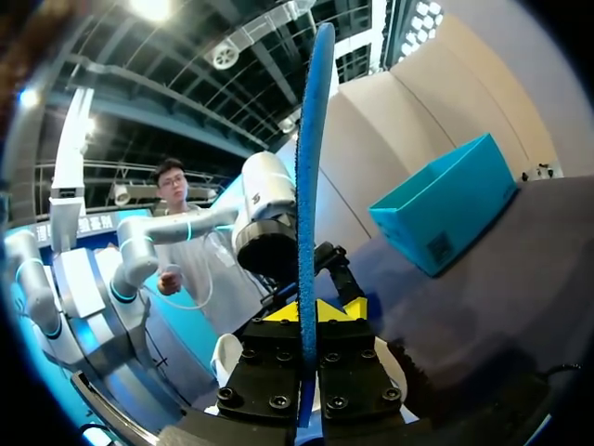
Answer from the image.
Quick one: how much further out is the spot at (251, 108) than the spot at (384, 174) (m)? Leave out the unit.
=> 3.55
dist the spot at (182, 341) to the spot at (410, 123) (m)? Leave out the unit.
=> 3.46
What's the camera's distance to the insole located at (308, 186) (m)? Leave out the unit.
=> 0.07
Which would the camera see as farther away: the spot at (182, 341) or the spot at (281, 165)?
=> spot at (182, 341)
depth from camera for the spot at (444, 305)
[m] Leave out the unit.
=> 0.21
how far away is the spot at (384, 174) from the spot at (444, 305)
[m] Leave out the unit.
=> 1.55
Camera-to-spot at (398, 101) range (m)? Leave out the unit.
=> 1.47
